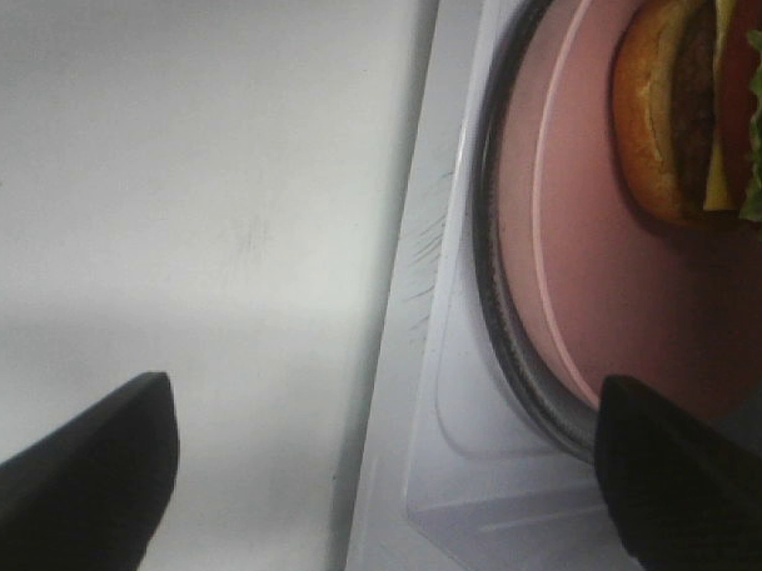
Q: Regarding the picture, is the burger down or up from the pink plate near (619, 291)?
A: up
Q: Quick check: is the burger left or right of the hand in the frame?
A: right
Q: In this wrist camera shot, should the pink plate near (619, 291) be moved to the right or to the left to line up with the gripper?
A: left
